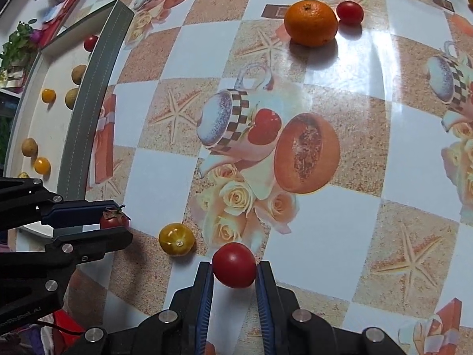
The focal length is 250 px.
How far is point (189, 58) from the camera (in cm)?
18.4
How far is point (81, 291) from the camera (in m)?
0.212
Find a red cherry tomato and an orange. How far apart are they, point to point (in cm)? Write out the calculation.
Red cherry tomato: pixel (233, 262), depth ≈ 11.5 cm
Orange: pixel (310, 21), depth ≈ 12.1 cm
Offset in the image plane ≈ 15.7 cm
Depth offset = 12.1 - 11.5 = 0.6 cm
Straight-line distance = sqrt(offset in the image plane^2 + depth offset^2) = sqrt(15.7^2 + 0.6^2) = 15.7 cm
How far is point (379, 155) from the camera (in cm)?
13.0
